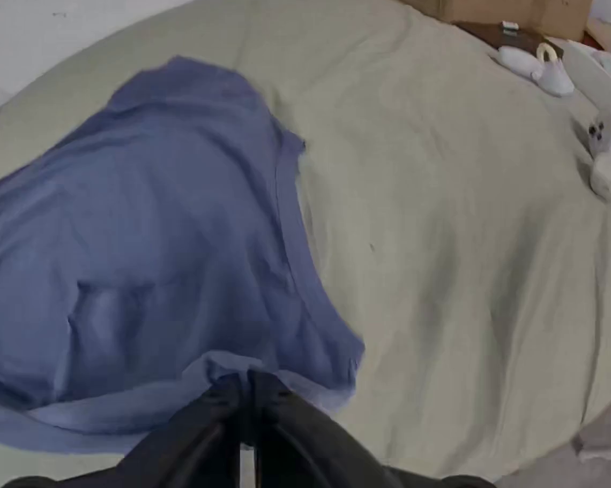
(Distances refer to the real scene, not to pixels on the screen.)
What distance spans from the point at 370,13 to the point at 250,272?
561 mm

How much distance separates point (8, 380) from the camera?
6.52 inches

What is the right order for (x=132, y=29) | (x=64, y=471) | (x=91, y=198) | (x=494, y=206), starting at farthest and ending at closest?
(x=132, y=29) > (x=91, y=198) > (x=494, y=206) > (x=64, y=471)

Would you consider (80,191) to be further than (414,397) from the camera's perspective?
Yes

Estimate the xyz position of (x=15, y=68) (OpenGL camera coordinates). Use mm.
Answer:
(-1003, 675, -624)

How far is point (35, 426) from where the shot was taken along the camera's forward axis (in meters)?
0.13

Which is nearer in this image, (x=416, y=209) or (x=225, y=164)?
(x=416, y=209)

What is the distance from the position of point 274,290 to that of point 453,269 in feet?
0.44

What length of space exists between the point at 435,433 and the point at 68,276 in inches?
13.36

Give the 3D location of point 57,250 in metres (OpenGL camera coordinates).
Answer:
(-0.271, -0.006, -0.259)

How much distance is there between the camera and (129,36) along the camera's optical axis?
62.8cm

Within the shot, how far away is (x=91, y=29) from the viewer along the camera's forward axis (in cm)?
67.4

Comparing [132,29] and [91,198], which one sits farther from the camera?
[132,29]

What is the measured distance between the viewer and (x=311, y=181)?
0.880 feet

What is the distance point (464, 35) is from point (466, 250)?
46.3 cm

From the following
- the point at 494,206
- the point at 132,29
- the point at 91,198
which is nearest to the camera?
the point at 494,206

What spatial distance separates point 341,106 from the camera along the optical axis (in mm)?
321

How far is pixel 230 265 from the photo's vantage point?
0.730 ft

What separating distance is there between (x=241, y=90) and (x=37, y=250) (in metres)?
0.32

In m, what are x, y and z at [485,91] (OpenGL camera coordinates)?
(0.246, 0.197, -0.333)

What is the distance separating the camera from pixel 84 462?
5.49 inches

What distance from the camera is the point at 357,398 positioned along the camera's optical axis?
0.582 feet

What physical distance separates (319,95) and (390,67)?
0.12 m
